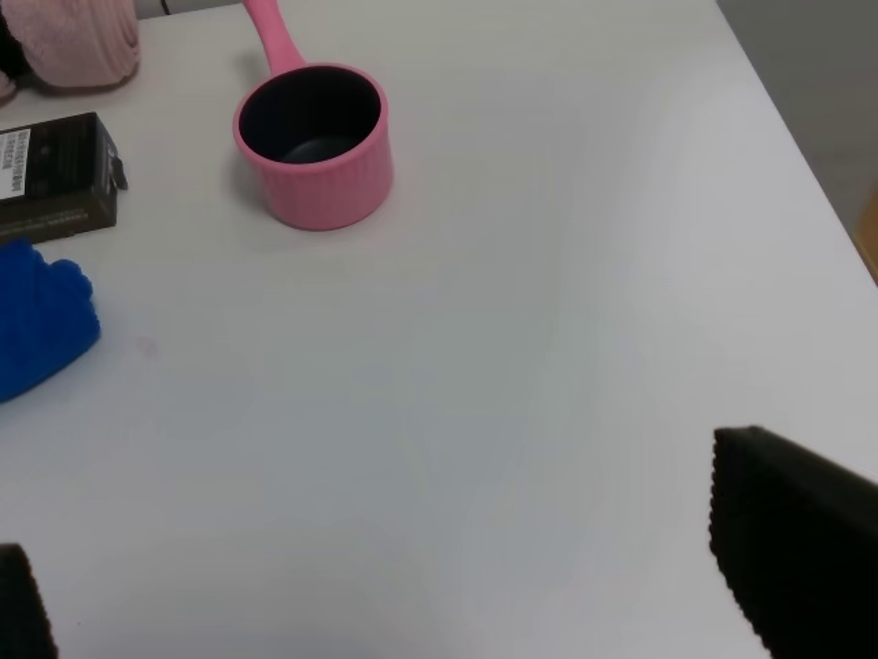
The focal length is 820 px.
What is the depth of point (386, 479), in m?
0.355
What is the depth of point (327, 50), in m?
0.565
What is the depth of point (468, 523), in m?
0.340
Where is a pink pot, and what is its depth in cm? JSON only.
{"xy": [313, 144], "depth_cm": 48.7}
